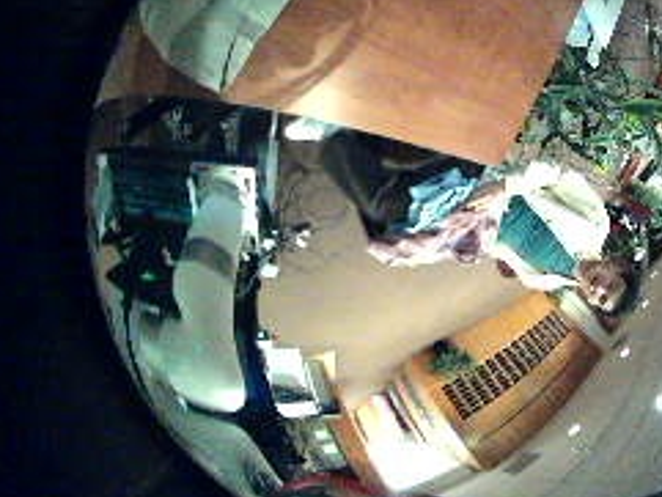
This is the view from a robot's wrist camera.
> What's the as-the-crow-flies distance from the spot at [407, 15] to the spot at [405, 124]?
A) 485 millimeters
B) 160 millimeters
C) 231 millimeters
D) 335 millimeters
B) 160 millimeters
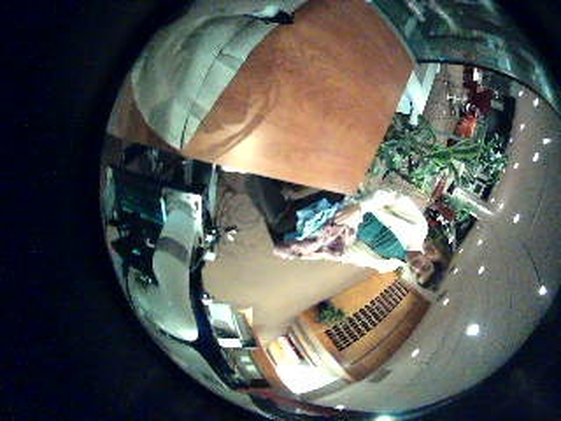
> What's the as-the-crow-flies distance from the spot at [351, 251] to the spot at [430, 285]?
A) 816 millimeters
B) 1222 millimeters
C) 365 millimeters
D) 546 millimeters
D) 546 millimeters
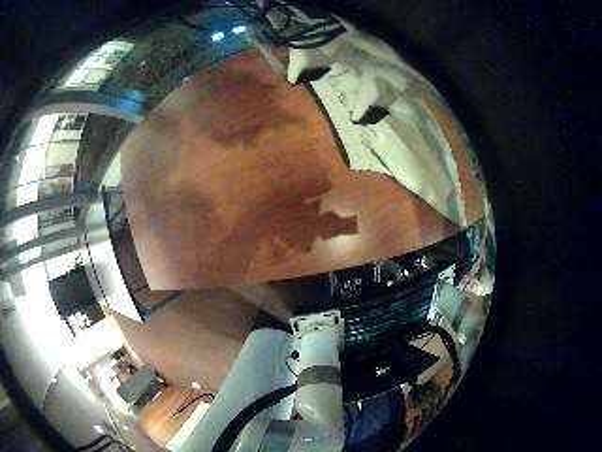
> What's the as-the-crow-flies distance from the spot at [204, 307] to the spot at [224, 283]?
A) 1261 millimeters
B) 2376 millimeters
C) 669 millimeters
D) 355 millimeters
A) 1261 millimeters
